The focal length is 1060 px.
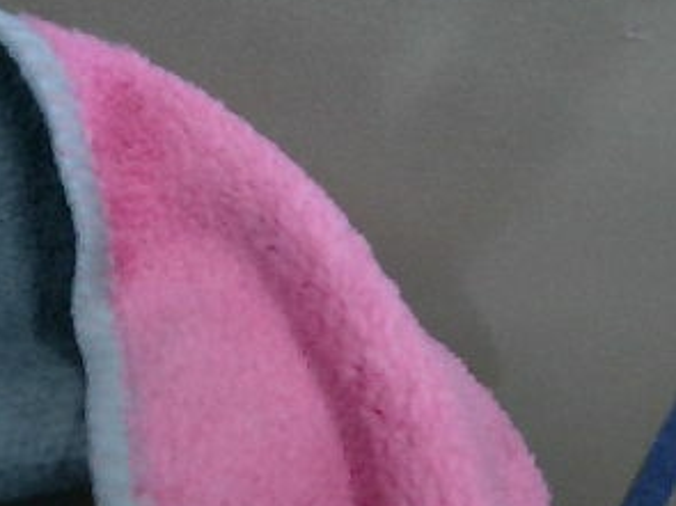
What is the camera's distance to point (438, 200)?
0.661ft

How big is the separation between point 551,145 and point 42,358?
104 mm

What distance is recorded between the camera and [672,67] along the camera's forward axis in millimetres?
196

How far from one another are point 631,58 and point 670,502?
97 mm

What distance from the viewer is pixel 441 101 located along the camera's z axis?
19.5 centimetres

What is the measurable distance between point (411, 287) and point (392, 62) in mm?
43

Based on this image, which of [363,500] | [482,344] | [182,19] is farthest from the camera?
[482,344]

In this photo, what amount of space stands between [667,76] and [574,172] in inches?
0.94

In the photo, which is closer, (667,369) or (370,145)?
(370,145)

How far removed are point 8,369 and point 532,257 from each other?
0.338 ft

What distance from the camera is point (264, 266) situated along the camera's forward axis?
15.3 cm

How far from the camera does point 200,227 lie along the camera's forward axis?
15.6 centimetres

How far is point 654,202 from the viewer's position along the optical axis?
20.5 cm

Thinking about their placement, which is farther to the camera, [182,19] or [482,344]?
[482,344]

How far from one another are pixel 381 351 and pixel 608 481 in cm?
10.2

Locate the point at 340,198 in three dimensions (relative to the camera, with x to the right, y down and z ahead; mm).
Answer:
(0, -10, 200)

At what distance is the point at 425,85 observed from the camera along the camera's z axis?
19.4cm

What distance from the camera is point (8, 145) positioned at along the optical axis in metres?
0.182

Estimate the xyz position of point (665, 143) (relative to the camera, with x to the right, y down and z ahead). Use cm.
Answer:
(6.1, -2.0, 20.1)

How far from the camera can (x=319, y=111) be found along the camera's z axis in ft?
0.637

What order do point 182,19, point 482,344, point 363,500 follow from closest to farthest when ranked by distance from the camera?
point 363,500 → point 182,19 → point 482,344

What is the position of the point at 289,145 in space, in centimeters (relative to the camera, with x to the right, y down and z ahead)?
(-0.9, -2.0, 19.6)
